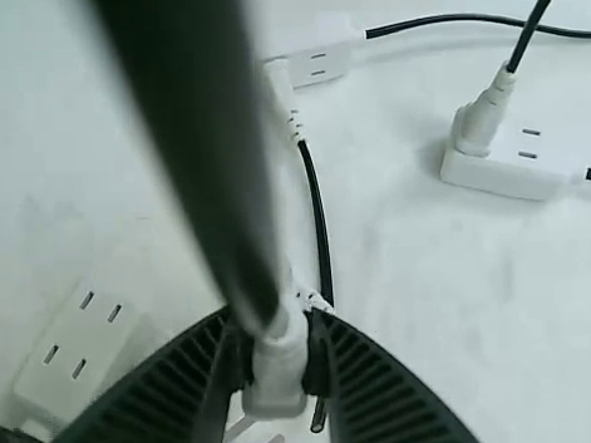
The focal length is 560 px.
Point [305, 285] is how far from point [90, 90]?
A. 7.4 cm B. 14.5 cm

B.

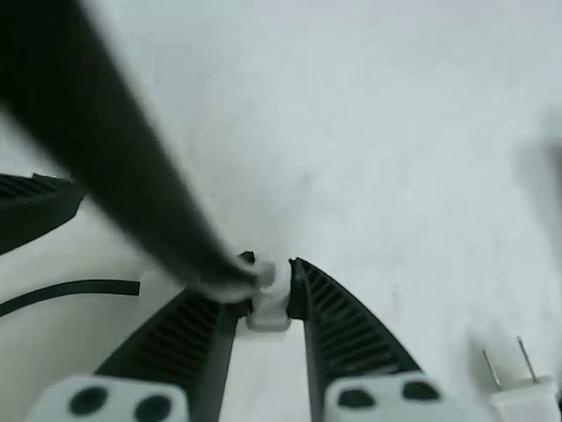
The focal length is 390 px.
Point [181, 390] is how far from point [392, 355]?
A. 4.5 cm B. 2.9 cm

A.

